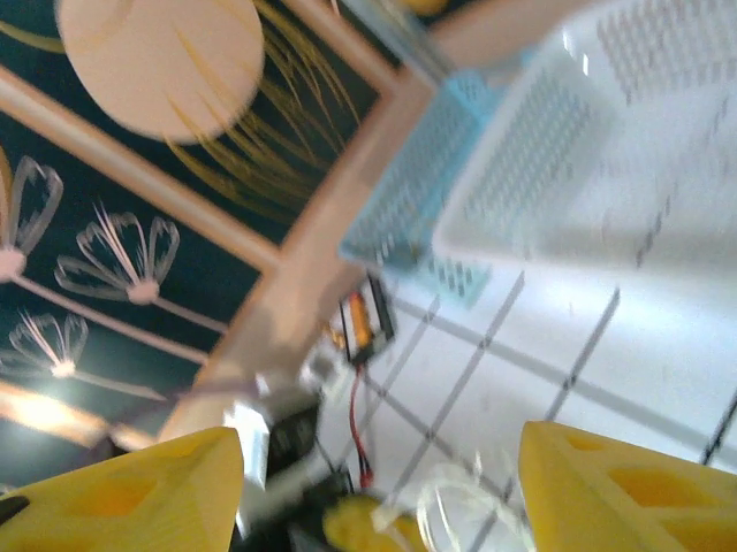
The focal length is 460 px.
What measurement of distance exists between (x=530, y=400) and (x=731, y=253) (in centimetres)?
17.2

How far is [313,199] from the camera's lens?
0.735m

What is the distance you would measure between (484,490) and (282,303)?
47.1 cm

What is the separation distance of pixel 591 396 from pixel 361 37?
635mm

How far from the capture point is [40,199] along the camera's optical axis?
58.3 centimetres

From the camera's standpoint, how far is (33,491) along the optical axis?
6.6 cm

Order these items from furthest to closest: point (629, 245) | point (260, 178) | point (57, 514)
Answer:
point (260, 178) > point (629, 245) > point (57, 514)

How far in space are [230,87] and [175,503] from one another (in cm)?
68.9

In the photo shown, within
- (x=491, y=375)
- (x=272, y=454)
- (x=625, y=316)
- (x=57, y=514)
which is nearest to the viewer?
(x=57, y=514)

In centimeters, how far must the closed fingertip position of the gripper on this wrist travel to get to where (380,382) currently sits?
44.1

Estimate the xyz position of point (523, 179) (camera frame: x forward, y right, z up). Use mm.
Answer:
(421, 144, 94)

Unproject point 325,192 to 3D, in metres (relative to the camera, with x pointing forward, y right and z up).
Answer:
(0.741, -0.070, 0.144)

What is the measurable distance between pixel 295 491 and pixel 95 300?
52.0 cm

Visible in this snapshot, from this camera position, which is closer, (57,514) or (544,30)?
(57,514)

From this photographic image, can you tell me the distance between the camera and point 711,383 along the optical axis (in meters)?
0.272

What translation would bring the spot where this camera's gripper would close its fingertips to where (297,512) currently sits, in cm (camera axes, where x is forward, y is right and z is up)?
(14.2, -3.9, -8.6)

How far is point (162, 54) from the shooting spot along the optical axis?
0.612 metres

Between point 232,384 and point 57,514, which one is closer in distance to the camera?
point 57,514

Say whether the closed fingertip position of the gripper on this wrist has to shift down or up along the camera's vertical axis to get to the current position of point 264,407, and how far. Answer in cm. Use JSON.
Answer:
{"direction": "down", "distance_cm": 2.8}

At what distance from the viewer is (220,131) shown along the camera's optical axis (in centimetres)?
66.0

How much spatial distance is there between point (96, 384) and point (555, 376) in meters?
0.618

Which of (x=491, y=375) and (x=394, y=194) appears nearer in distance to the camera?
(x=491, y=375)

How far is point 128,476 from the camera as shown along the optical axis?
7.1 centimetres

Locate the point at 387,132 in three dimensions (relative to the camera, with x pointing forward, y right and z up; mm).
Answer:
(766, 33, 250)

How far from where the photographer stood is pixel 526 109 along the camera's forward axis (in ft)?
1.381

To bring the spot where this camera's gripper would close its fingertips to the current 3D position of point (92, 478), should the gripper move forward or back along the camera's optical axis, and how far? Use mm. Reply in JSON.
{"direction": "back", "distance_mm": 23}

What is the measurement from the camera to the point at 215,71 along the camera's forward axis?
64.2 centimetres
